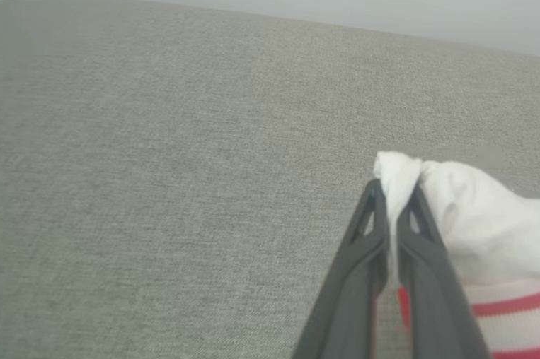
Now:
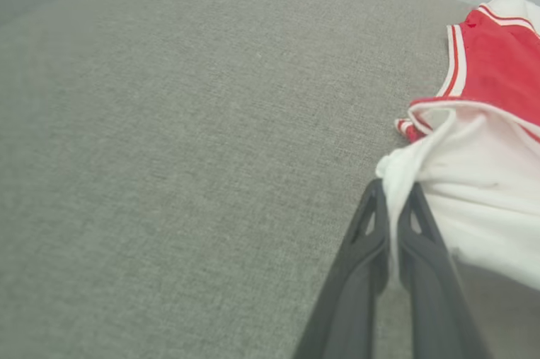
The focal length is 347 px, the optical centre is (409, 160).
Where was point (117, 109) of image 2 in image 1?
out of view
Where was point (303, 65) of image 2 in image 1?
[34, 169]
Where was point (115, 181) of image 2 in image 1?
out of view
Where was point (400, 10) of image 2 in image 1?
[194, 54]
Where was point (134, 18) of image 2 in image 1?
out of view
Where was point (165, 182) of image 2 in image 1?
out of view
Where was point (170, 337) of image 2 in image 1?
out of view
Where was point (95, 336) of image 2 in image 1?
out of view
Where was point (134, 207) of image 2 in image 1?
out of view
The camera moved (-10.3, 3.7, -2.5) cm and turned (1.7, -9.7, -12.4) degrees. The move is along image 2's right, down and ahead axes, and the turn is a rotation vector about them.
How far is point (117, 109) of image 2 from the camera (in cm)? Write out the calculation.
Match in image 1: out of view, so can't triangulate
Depth by eye ≈ 19.3 cm
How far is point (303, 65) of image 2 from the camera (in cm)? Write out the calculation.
Match in image 1: (34, 169)
Lens distortion: too large to triangulate
Depth by eye ≈ 25.0 cm
